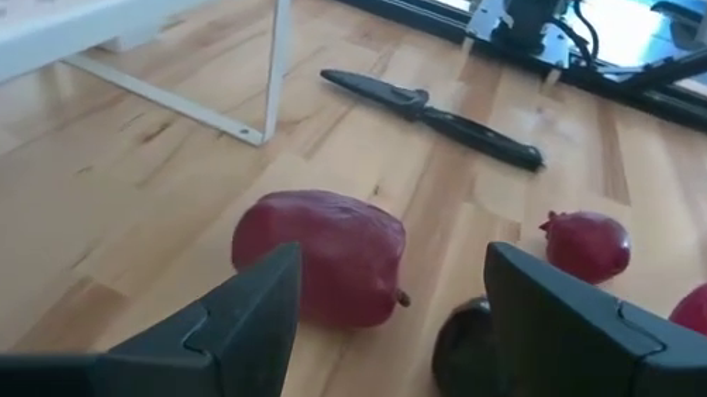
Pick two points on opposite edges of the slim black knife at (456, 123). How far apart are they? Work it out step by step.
Actual size ≈ 19.3 cm
Edge pixels: (338, 70), (543, 162)
Apparent size = √((543 − 338)² + (162 − 70)²) = 225 px
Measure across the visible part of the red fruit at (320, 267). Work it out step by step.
Actual size ≈ 6.0 cm
Edge pixels: (308, 317), (340, 195)
Apparent size = √((340 − 308)² + (317 − 195)²) = 126 px
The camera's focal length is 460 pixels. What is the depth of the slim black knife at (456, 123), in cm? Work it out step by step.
Depth = focal length × actual size ÷ apparent size = 460 × 19.3 ÷ 225 = 39.5 cm
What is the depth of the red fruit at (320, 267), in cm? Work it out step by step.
Depth = focal length × actual size ÷ apparent size = 460 × 6.0 ÷ 126 = 21.9 cm
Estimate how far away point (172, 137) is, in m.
0.314
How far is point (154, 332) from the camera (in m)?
0.063
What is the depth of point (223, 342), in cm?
6.0
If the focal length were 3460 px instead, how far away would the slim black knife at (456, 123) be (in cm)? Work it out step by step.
Depth = focal length × actual size ÷ apparent size = 3460 × 19.3 ÷ 225 = 296.8 cm
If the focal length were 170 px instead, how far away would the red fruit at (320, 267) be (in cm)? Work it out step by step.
Depth = focal length × actual size ÷ apparent size = 170 × 6.0 ÷ 126 = 8.1 cm
